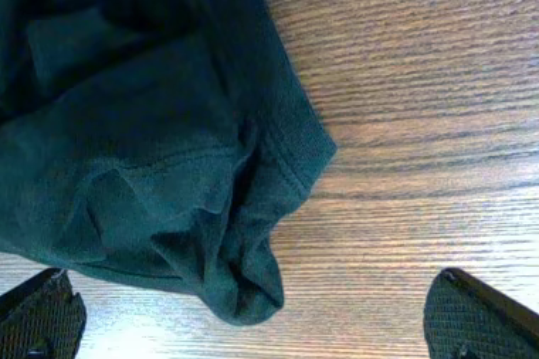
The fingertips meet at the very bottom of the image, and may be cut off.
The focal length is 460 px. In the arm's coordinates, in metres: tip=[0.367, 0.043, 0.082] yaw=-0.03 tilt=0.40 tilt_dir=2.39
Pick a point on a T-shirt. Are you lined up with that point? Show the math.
T-shirt: at (58, 115)
Where the gripper would land: (324, 233)
Offset right in the image ≈ -0.104 m
Offset up in the image ≈ 0.046 m
Image right, in the arm's axes = (cos(yaw), sin(yaw)) = (cos(-0.03), sin(-0.03)) = (1.000, -0.030)
Image up, in the arm's axes = (-sin(yaw), cos(yaw)) = (0.030, 1.000)
Move = offset right × image right + offset up × image up = -0.104 × (1.000, -0.030) + 0.046 × (0.030, 1.000) = (-0.103, 0.049) m
New position = tip + move = (0.367, 0.043) + (-0.103, 0.049) = (0.264, 0.092) m
Length of the move = √((-0.103)² + 0.049²) = 0.114 m
Lined up (within 0.02 m)? 0.114 ≥ 0.02, so no
